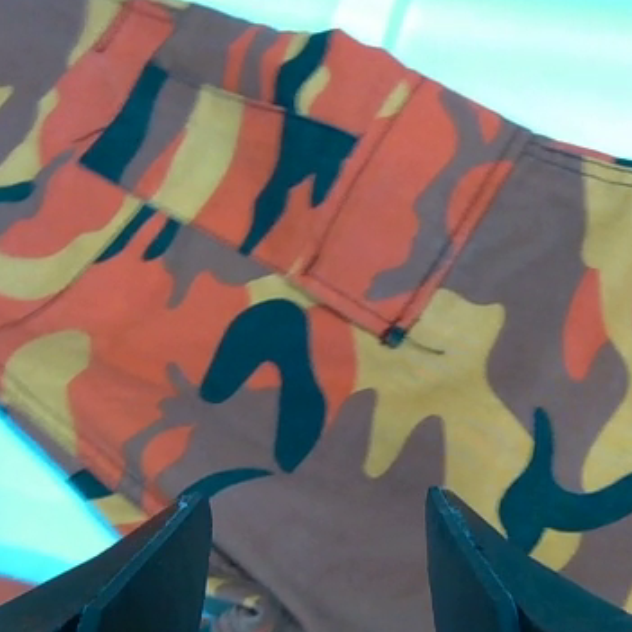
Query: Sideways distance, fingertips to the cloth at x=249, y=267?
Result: 3.7 cm left
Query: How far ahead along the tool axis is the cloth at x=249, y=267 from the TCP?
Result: 18.4 cm
